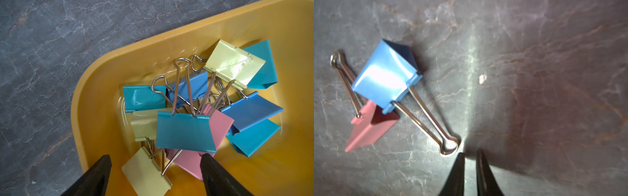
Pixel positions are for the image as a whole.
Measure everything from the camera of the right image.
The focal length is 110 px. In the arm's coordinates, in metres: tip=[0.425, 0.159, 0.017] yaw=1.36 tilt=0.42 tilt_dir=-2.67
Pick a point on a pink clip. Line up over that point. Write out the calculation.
Pink clip: pixel (368, 130)
Going straight down, the gripper lands at: (471, 154)
Gap right in the image ≈ -0.088 m
Gap up in the image ≈ 0.021 m
Image right, in the arm's axes = (cos(yaw), sin(yaw)) = (cos(1.36), sin(1.36)) = (0.209, 0.978)
Image up, in the arm's axes = (-sin(yaw), cos(yaw)) = (-0.978, 0.209)
Move = gap right * image right + gap up * image up = -0.088 * (0.209, 0.978) + 0.021 * (-0.978, 0.209) = (-0.039, -0.082) m
Goal = tip + move = (0.425, 0.159) + (-0.039, -0.082) = (0.386, 0.077) m
Distance to move = sqrt((-0.039)^2 + (-0.082)^2) = 0.091 m
Lined up before moving (within 0.02 m)? 0.091 >= 0.02, so no
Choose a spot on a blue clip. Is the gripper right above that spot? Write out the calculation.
Blue clip: pixel (385, 79)
Going straight down, the gripper lands at: (471, 154)
Gap right in the image ≈ -0.066 m
Gap up in the image ≈ 0.064 m
Image right, in the arm's axes = (cos(yaw), sin(yaw)) = (cos(1.36), sin(1.36)) = (0.209, 0.978)
Image up, in the arm's axes = (-sin(yaw), cos(yaw)) = (-0.978, 0.209)
Move = gap right * image right + gap up * image up = -0.066 * (0.209, 0.978) + 0.064 * (-0.978, 0.209) = (-0.076, -0.051) m
Goal = tip + move = (0.425, 0.159) + (-0.076, -0.051) = (0.349, 0.108) m
Distance to move = sqrt((-0.076)^2 + (-0.051)^2) = 0.092 m
Lined up (within 0.02 m)? 0.092 >= 0.02, so no
